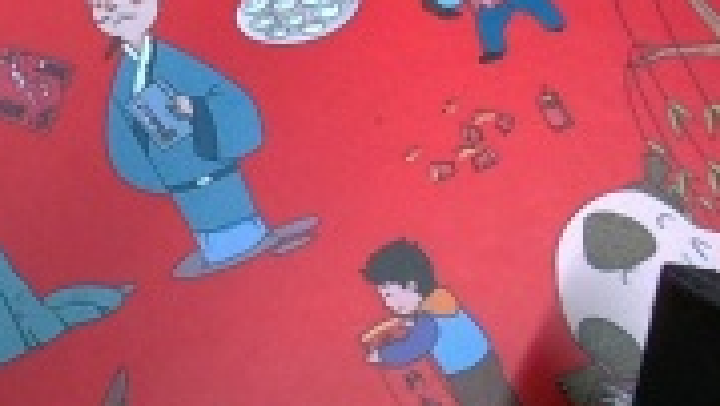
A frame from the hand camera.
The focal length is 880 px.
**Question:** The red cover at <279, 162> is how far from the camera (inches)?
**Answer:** 4.1 inches

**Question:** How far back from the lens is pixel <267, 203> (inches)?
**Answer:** 4.0 inches

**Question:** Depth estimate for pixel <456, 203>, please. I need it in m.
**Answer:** 0.107 meters

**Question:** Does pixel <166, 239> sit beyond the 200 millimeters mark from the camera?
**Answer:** No

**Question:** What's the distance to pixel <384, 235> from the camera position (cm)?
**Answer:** 10.4 centimeters

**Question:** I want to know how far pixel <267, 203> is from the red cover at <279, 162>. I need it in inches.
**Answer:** 0.2 inches

